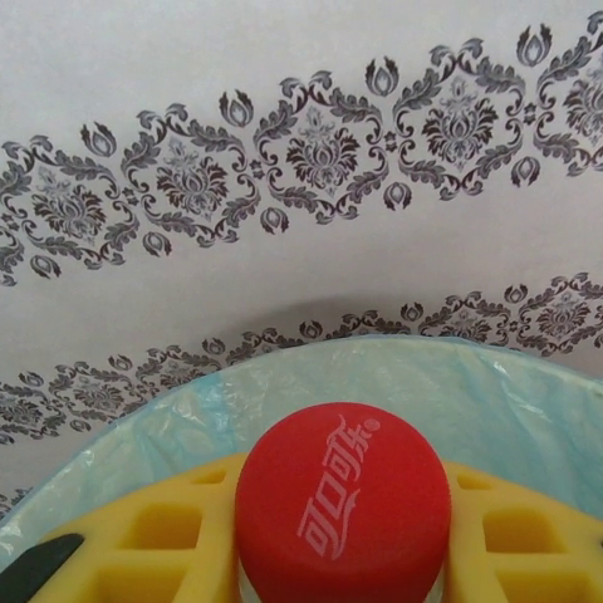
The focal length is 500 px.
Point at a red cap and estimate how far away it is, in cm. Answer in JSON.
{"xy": [342, 495], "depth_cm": 6.9}
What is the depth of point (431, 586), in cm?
6.9
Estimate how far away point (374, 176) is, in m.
0.224
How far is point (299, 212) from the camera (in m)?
0.236
